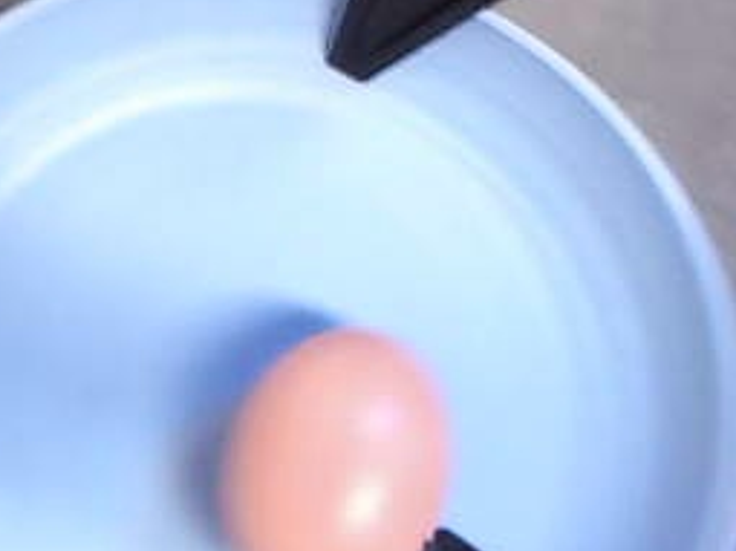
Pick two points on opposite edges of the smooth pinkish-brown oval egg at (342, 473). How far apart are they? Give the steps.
Physical span ~ 4.6 cm
Endpoints: (223, 473), (445, 473)
Span in the image = 445 - 223 = 222 px
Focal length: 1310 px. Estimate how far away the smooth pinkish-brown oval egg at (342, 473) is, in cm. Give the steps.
Depth = focal length * physical span / span in the image = 1310 * 4.6 / 222 = 27.1 cm
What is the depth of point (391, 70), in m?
0.301
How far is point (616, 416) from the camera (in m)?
0.294
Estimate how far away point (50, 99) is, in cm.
30.3
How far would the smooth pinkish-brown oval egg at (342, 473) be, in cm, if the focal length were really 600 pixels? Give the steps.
Depth = focal length * physical span / span in the image = 600 * 4.6 / 222 = 12.4 cm
